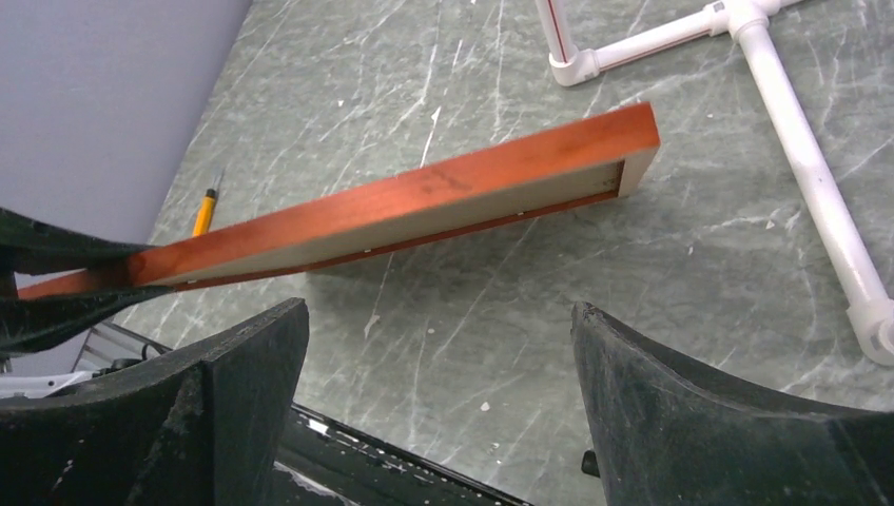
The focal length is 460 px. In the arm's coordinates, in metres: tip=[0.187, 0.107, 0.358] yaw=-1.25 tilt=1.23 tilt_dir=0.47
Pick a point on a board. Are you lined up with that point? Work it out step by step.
Board: pixel (339, 234)
Going straight down, the gripper lands at: (591, 376)
Error right in the image: about -0.066 m
Error up in the image: about 0.047 m
Image right, in the arm's axes = (cos(yaw), sin(yaw)) = (cos(-1.25), sin(-1.25)) = (0.315, -0.949)
Image up, in the arm's axes = (-sin(yaw), cos(yaw)) = (0.949, 0.315)
Move = error right * image right + error up * image up = -0.066 * (0.315, -0.949) + 0.047 * (0.949, 0.315) = (0.024, 0.077) m
New position = tip + move = (0.187, 0.107) + (0.024, 0.077) = (0.211, 0.184) m
Length of the move = sqrt(0.024^2 + 0.077^2) = 0.081 m
Lined up (within 0.02 m)? 0.081 >= 0.02, so no
